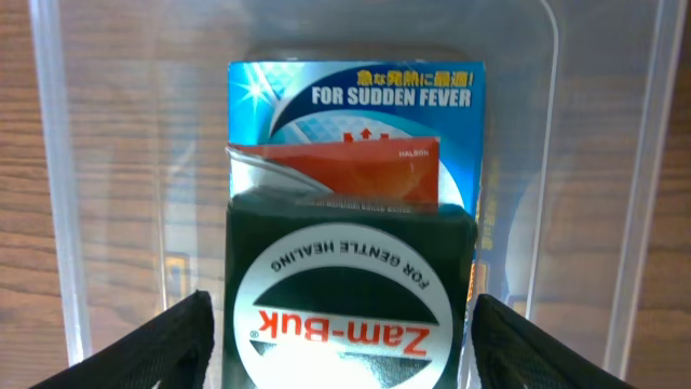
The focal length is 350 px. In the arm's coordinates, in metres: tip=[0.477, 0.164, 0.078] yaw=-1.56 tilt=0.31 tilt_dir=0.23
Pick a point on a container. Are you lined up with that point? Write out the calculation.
Container: pixel (135, 55)
Where the gripper would land: (341, 321)
Error right in the image: about -0.112 m
Error up in the image: about 0.093 m
Image right, in the arm's axes = (cos(yaw), sin(yaw)) = (cos(-1.56), sin(-1.56)) = (0.011, -1.000)
Image up, in the arm's axes = (-sin(yaw), cos(yaw)) = (1.000, 0.011)
Move = error right * image right + error up * image up = -0.112 * (0.011, -1.000) + 0.093 * (1.000, 0.011) = (0.092, 0.113) m
Target = tip + move = (0.477, 0.164) + (0.092, 0.113) = (0.569, 0.277) m
Distance to move = sqrt(0.092^2 + 0.113^2) = 0.146 m
Lined up (within 0.02 m)? 0.146 >= 0.02, so no
